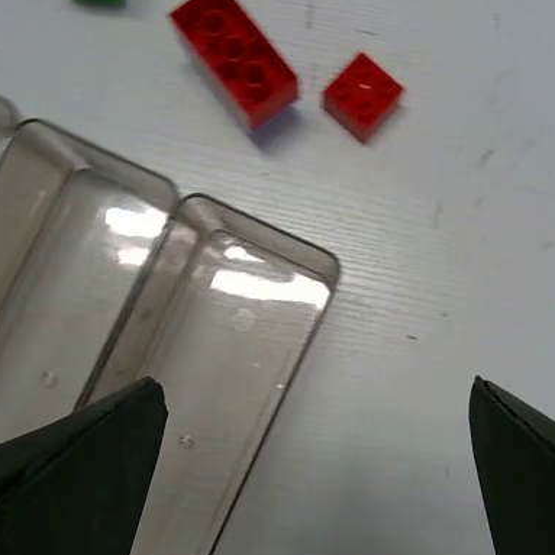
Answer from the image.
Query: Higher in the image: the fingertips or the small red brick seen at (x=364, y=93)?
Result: the small red brick seen at (x=364, y=93)
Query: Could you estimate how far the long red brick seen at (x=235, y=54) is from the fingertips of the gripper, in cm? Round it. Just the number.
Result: 21
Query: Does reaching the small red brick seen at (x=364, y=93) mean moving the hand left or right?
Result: right
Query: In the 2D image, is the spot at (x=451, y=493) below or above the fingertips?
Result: below
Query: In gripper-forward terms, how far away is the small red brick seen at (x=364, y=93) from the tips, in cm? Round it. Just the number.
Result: 20
